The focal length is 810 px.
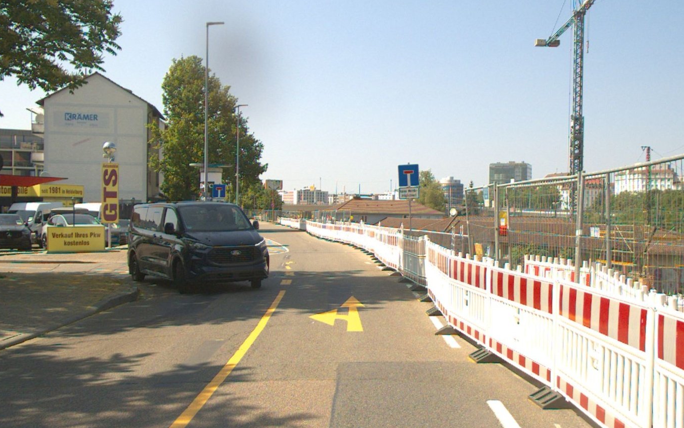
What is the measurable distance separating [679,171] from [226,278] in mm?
13195

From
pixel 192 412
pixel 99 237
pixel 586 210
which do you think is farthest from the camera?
pixel 99 237

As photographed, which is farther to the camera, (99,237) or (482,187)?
(99,237)

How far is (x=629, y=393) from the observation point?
5.30m

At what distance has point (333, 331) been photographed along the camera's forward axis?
11563mm

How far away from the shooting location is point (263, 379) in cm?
822

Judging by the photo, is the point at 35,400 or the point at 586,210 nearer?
the point at 35,400

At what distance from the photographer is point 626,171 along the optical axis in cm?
663

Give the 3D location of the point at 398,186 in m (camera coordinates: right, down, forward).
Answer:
(1.60, -0.75, 22.95)

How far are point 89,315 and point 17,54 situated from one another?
457 inches

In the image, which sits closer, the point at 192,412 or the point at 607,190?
the point at 192,412

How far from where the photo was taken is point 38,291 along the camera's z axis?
55.3 ft

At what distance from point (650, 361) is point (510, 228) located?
20.8ft

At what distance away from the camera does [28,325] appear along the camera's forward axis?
12338mm

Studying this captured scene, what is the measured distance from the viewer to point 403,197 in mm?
23290

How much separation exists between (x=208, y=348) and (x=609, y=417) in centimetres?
593

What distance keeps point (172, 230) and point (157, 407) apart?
12029 millimetres

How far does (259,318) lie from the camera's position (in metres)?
13.2

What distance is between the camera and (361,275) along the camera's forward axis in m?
22.1

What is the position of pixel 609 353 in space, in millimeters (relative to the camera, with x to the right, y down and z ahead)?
(1899, 946, 5663)

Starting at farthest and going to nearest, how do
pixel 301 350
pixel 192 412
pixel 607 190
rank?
pixel 301 350 > pixel 607 190 > pixel 192 412

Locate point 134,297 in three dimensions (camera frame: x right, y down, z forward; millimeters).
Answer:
(-4342, 1673, 17209)

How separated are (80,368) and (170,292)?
944cm
